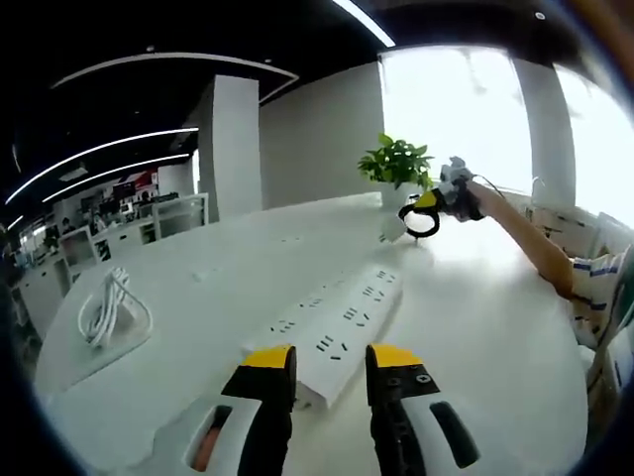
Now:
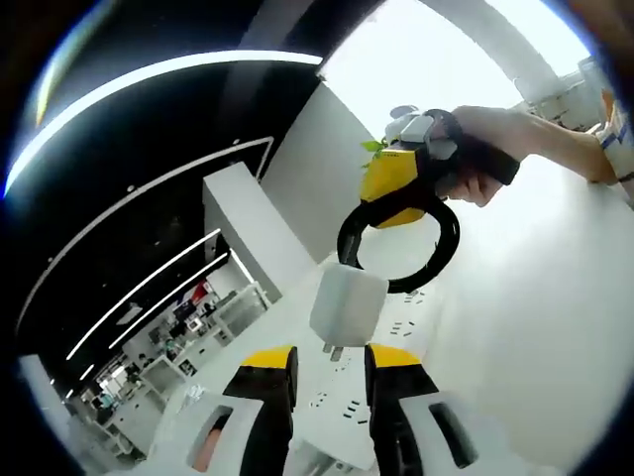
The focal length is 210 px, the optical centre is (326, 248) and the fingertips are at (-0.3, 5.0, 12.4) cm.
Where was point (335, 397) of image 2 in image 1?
[305, 329]
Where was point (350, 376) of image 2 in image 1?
[322, 315]
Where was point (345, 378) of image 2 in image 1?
[316, 315]
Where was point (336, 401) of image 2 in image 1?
[306, 333]
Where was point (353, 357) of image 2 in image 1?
[324, 299]
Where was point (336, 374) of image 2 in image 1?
[302, 308]
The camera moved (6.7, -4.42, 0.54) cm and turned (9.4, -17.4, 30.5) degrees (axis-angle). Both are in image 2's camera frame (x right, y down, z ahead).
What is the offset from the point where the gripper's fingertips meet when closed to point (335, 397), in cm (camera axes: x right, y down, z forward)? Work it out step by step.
Same point in image 1: (305, 329)
Lens distortion: large, but it has little effect on this depth
Corrected for the turn = (305, 329) rotated by (-9.4, 17.4, -30.5) degrees = (428, 357)
Shift in x = 428 - 335 = 93 px
Pixels from centre = 428 - 326 = 102 px
Depth = (focal length * move right - pixels from centre * move ahead) / shift = (210 * 6.7 - 102 * 0.54) / 93 = (1407 - 55.08) / 93 = 1351.92 / 93 = 14.5 cm
Right of the camera: about 0.8 cm
Down from the camera: about 12.6 cm
From the fingertips = (right, down, depth) - fingertips = (0.8, 12.6, 14.5) - (-0.3, 5.0, 12.4) = (1.1, 7.6, 2.1) cm
Between the fingers? no
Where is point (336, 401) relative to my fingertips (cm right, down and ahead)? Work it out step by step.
Same point in image 1: (306, 333)
Lens distortion: large, but it has little effect on this depth
Corrected for the turn = (306, 333) rotated by (-9.4, 17.4, -30.5) degrees = (432, 361)
Shift in x = 432 - 336 = 96 px
Pixels from centre = 432 - 326 = 106 px
Depth = (focal length * move right - pixels from centre * move ahead) / shift = (210 * 6.7 - 106 * 0.54) / 96 = (1407 - 57.24) / 96 = 1349.76 / 96 = 14.1 cm
Right of the camera: about 0.9 cm
Down from the camera: about 12.7 cm
From the fingertips = (right, down, depth) - fingertips = (0.9, 12.7, 14.1) - (-0.3, 5.0, 12.4) = (1.2, 7.7, 1.7) cm
Between the fingers? no
